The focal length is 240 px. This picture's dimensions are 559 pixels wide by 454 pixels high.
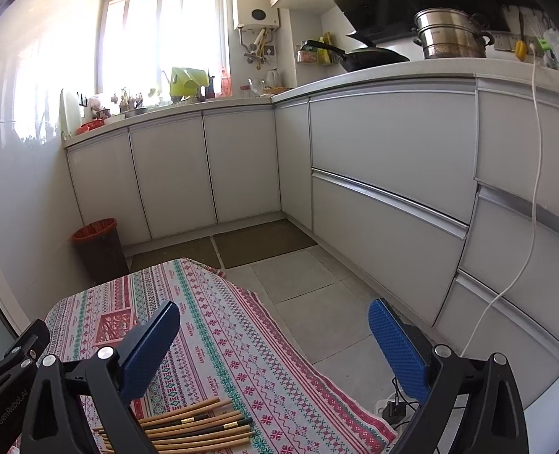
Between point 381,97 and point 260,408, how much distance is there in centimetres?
75.5

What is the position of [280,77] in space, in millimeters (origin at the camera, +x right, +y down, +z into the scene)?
(16, -1162, 1563)

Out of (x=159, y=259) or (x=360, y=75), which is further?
(x=159, y=259)

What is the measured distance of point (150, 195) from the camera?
3.689ft

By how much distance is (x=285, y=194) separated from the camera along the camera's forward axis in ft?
4.490

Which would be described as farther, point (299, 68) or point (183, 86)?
point (299, 68)

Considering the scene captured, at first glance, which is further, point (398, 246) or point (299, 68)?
point (299, 68)

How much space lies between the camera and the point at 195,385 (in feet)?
0.962

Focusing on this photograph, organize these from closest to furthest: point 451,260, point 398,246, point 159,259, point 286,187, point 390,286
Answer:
1. point 451,260
2. point 398,246
3. point 390,286
4. point 159,259
5. point 286,187

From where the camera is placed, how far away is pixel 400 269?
25.35 inches

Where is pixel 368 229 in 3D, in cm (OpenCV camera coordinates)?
(30.2, 0.8, 76.0)

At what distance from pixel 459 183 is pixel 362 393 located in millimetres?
565

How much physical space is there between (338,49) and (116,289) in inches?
44.72

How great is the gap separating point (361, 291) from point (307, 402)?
65.8cm

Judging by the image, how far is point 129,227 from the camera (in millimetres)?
1131

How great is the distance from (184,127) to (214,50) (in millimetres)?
967

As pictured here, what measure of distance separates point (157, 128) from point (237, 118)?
432 millimetres

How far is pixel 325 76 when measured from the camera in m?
1.451

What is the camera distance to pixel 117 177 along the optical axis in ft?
3.305

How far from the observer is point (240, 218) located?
140.1 cm

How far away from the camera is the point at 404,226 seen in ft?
1.964

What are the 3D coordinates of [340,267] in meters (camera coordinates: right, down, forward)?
(0.273, 0.180, 1.021)

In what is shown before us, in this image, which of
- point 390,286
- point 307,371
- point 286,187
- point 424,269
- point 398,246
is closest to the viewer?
point 307,371
